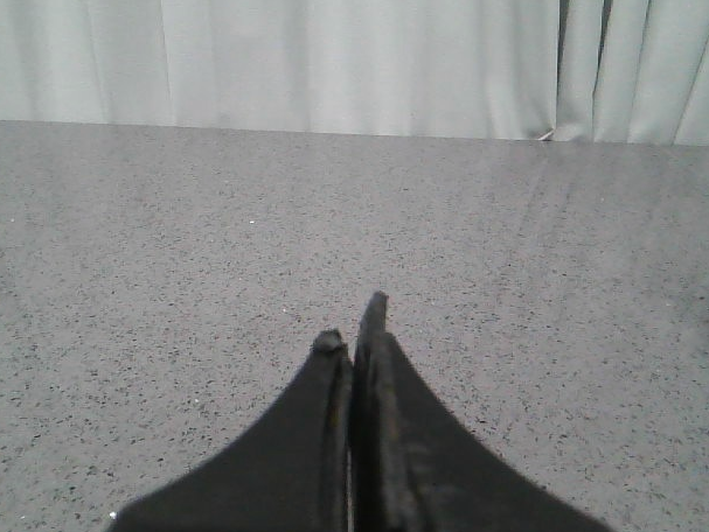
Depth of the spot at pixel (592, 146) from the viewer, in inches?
31.0in.
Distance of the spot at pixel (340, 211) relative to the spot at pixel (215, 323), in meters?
0.210m.
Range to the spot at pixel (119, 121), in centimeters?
78.0cm.
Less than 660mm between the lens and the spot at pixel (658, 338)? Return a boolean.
True
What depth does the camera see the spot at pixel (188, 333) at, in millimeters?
406mm.
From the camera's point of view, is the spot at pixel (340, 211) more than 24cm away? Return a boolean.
True
